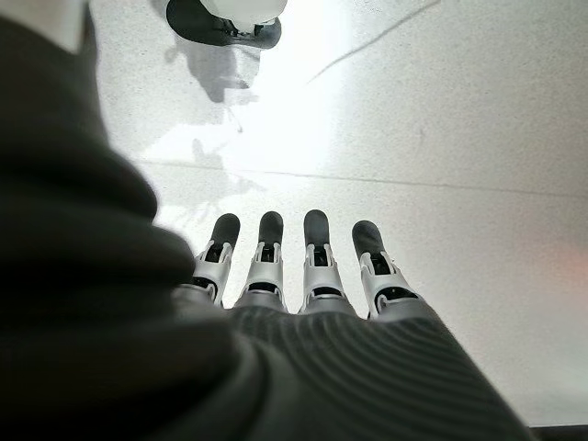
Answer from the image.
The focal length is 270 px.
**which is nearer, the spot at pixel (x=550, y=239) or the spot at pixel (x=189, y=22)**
the spot at pixel (x=189, y=22)

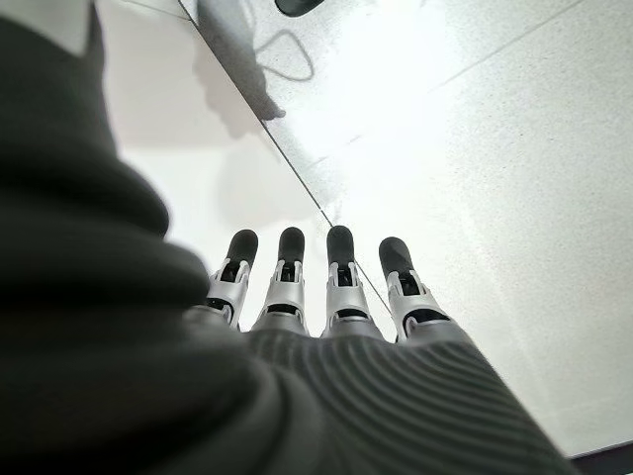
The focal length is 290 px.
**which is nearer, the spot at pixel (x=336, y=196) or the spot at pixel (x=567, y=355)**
the spot at pixel (x=336, y=196)

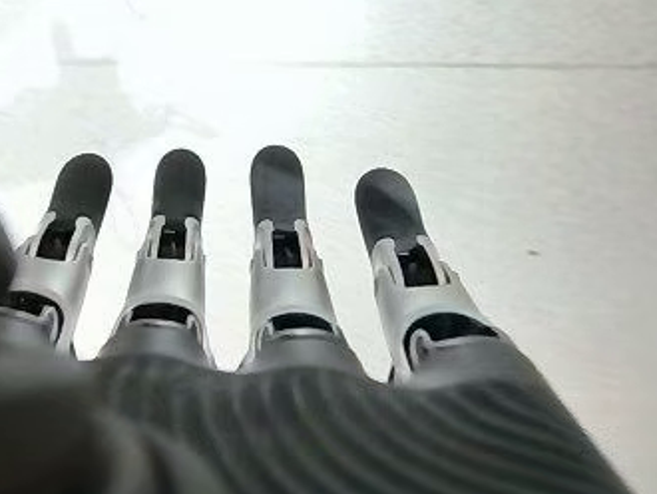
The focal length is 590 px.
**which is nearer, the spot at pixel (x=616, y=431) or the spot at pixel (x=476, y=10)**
the spot at pixel (x=476, y=10)

